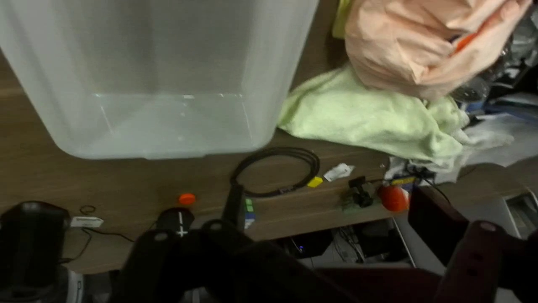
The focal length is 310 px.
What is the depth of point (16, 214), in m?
0.604
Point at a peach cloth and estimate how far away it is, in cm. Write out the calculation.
Pixel: (403, 46)
Edge pixels: (346, 49), (502, 49)
Size in pixels = 502 − 346 = 156 px
Physical size ≈ 20.2 cm
Depth = focal length × physical size ÷ size in pixels = 310 × 20.2 ÷ 156 = 40.1 cm
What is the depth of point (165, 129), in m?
0.409
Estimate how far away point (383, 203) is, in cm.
92.7
